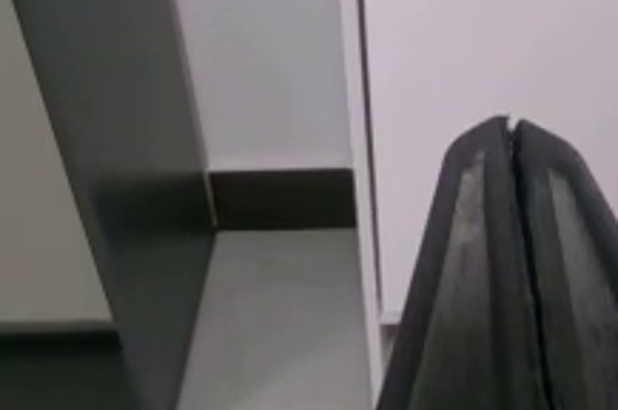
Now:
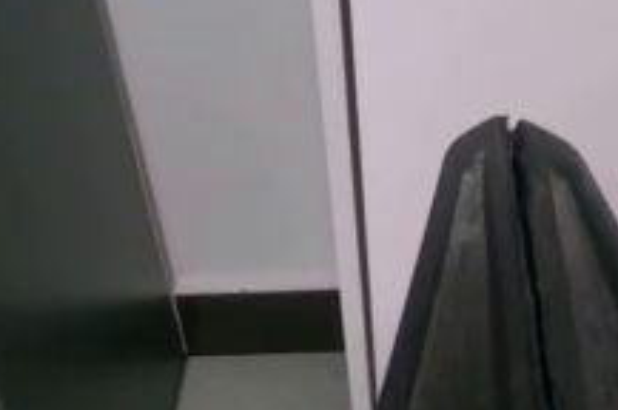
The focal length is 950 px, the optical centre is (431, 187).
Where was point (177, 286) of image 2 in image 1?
[210, 164]
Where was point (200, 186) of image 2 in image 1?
[230, 73]
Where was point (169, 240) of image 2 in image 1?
[205, 127]
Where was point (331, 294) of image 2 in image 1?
[345, 173]
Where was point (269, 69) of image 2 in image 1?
out of view
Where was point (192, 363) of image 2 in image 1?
[220, 237]
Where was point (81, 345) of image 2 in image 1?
[138, 175]
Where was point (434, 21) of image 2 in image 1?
out of view
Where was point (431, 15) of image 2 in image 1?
out of view
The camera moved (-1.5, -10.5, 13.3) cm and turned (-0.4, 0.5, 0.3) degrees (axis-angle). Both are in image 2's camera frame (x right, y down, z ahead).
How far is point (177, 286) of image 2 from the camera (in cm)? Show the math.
In image 1: (210, 164)
Lens distortion: small
Without the rotation = (210, 164) rotated by (0.4, -0.5, -0.3) degrees = (201, 158)
Parallax in y = 158 - 286 = -128 px
Pixels from centre = 158 - 187 = -29 px
Depth = (focal length × move down - pixels from centre × move ahead) / parallax = (950 × (-10.5) - (-29) × 13.3) / (-128) = (-9975 - (-385.7)) / (-128) = -9589.3 / (-128) = 74.9 cm
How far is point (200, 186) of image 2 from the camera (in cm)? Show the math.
In image 1: (230, 73)
Lens distortion: small
Without the rotation = (230, 73) rotated by (0.4, -0.5, -0.3) degrees = (221, 67)
Parallax in y = 67 - 186 = -119 px
Pixels from centre = 67 - 187 = -120 px
Depth = (focal length × move down - pixels from centre × move ahead) / parallax = (950 × (-10.5) - (-120) × 13.3) / (-119) = (-9975 - (-1596)) / (-119) = -8379 / (-119) = 70.4 cm
